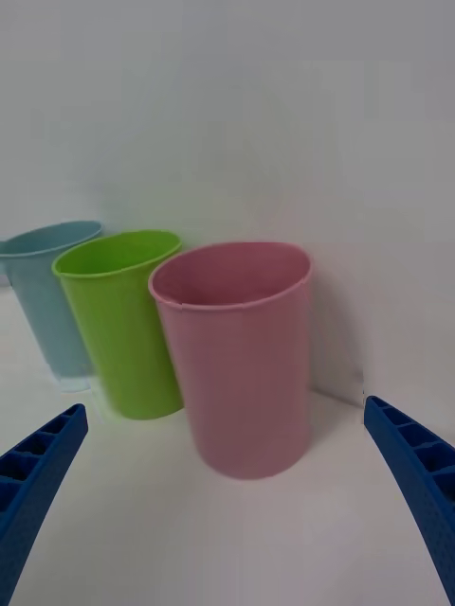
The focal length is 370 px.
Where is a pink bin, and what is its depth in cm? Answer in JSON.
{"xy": [237, 360], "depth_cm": 33.0}
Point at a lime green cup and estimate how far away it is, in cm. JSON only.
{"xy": [123, 322], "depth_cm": 43.4}
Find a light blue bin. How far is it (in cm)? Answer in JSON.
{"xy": [52, 294], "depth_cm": 53.2}
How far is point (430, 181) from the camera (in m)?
0.322
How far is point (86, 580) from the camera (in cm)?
33.2
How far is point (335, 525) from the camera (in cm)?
35.0
